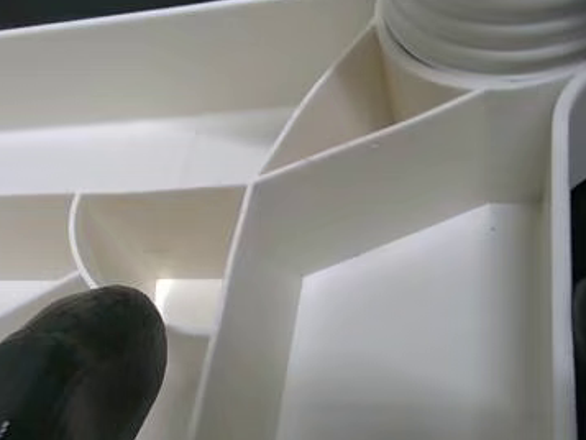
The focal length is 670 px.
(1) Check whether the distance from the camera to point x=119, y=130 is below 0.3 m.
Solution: yes
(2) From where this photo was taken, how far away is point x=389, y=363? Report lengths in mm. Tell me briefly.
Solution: The camera is separated from point x=389, y=363 by 141 mm.
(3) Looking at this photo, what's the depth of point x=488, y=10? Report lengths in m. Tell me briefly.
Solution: The range from the camera to point x=488, y=10 is 0.115 m.
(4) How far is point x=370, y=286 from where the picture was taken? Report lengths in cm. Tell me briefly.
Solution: In camera coordinates, point x=370, y=286 has a depth of 15.4 cm.
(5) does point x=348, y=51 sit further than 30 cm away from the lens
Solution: no
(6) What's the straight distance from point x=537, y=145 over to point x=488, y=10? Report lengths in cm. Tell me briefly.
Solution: The estimated distance from point x=488, y=10 to point x=537, y=145 is 3.1 cm.
